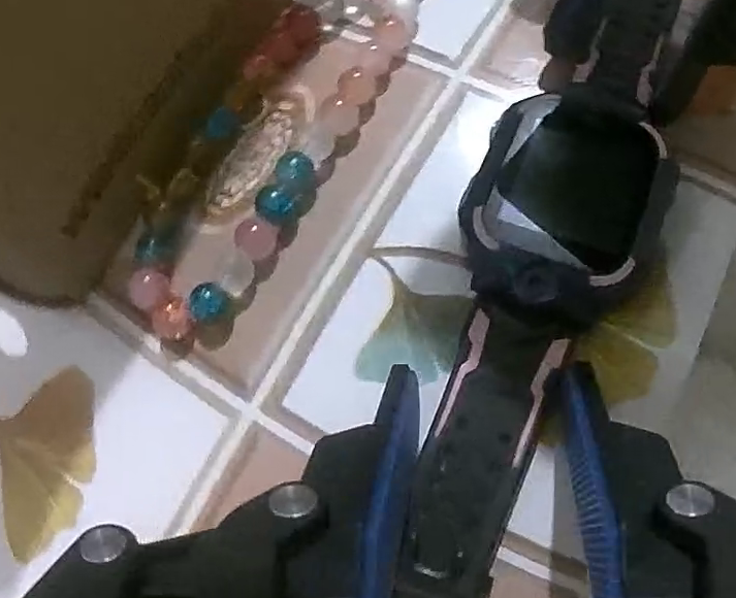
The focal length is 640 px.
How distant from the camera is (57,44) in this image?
123 mm

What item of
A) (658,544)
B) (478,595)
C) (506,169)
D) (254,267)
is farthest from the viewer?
(254,267)

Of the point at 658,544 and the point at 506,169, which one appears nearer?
the point at 658,544

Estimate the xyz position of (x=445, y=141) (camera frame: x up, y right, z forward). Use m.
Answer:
(0.045, 0.022, 0.175)

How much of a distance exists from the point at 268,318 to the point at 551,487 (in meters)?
0.083

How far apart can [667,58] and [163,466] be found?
0.179 m

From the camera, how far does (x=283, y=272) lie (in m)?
0.171

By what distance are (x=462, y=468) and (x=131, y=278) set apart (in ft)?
0.345

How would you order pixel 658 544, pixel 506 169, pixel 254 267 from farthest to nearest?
pixel 254 267, pixel 506 169, pixel 658 544

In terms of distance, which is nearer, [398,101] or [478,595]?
[478,595]

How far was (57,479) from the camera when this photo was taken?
0.162 meters

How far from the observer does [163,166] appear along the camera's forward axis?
6.99 inches

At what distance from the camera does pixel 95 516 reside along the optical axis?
15.6cm

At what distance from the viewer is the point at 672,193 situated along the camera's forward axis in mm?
138

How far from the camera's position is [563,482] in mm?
141

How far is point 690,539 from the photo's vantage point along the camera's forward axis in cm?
7.0

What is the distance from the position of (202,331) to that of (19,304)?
0.067 m

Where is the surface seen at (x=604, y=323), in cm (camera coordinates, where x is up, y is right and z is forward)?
(-0.7, 5.9, 15.0)

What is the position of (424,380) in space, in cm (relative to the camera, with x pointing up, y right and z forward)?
(-2.0, 1.3, 15.3)

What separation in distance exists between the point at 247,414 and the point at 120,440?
0.038m

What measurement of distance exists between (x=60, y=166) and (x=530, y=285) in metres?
0.117

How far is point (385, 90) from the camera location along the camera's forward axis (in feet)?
0.601
